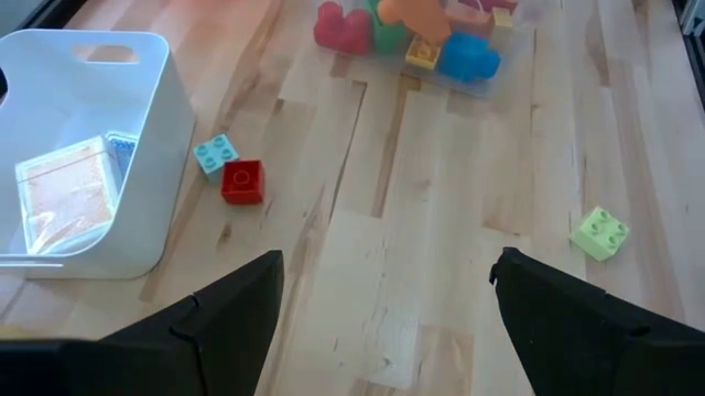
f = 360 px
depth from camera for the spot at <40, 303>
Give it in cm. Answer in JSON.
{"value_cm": 27.4}

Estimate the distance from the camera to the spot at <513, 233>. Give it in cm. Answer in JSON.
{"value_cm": 31.2}

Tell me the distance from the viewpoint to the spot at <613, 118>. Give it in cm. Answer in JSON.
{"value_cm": 37.5}

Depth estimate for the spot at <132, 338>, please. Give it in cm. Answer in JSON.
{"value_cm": 5.7}

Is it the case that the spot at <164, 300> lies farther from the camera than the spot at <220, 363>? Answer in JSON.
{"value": true}

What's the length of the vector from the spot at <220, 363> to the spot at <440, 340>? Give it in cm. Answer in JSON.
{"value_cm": 23.5}

